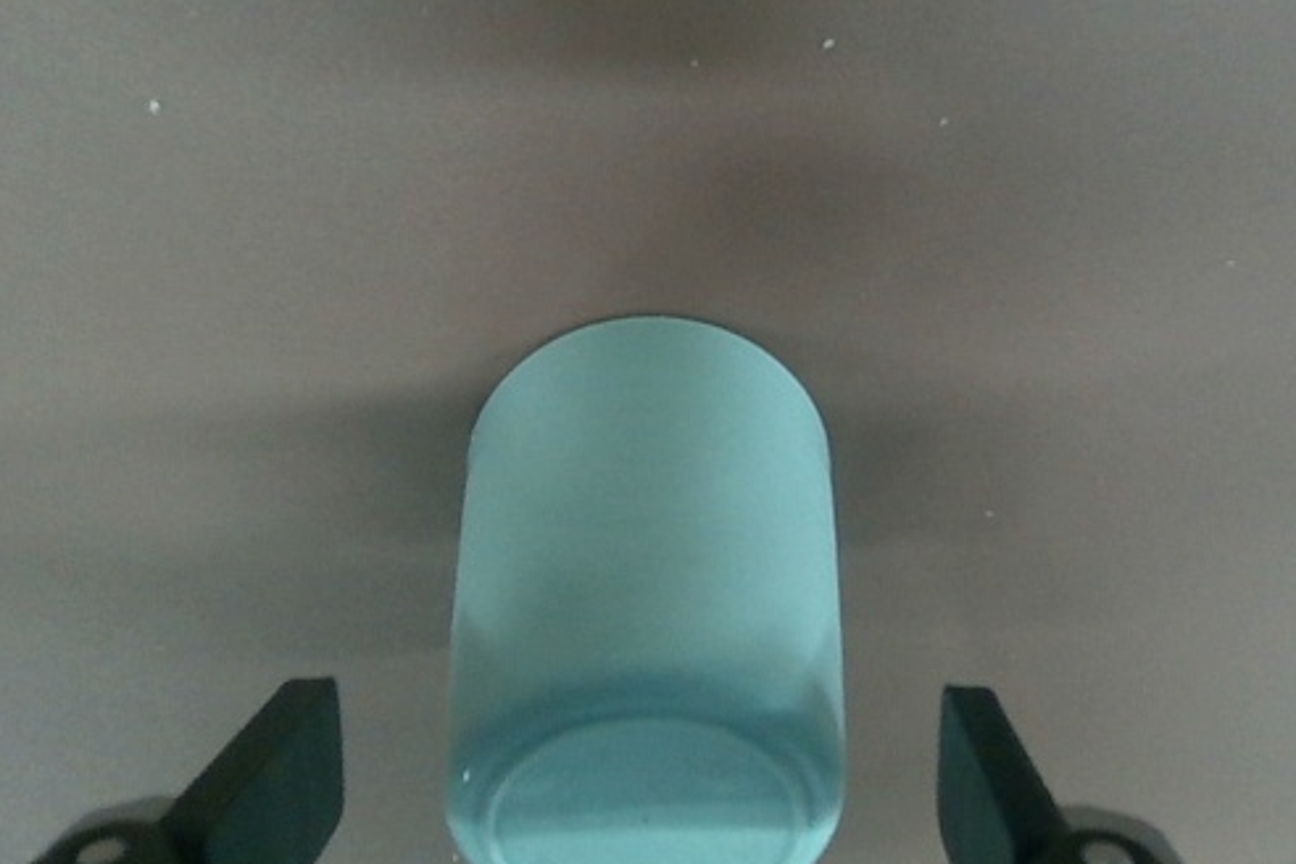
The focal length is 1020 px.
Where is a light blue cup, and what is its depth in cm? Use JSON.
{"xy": [649, 704], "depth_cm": 13.0}
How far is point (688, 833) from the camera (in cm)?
13.9
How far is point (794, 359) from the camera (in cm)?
20.1
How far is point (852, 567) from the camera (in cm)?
22.5
